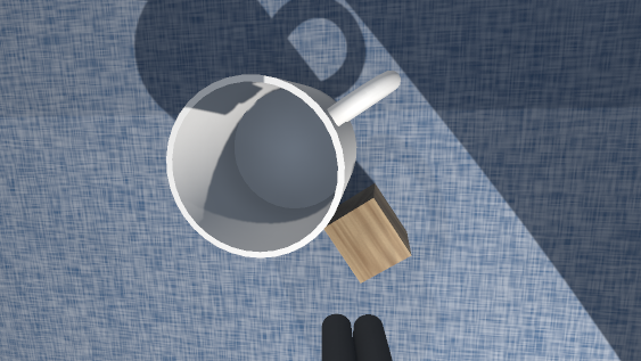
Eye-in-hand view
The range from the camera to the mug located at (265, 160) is 26 centimetres.
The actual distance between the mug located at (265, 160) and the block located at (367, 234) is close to 9 centimetres.
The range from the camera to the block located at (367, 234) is 22 centimetres.
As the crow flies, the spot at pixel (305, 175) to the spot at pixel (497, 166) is 12 centimetres.
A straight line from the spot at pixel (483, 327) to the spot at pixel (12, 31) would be 39 centimetres long.
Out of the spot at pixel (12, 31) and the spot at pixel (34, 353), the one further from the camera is the spot at pixel (34, 353).
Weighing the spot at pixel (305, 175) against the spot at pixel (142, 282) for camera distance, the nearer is the spot at pixel (305, 175).
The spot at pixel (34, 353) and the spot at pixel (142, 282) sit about 13 centimetres from each other.
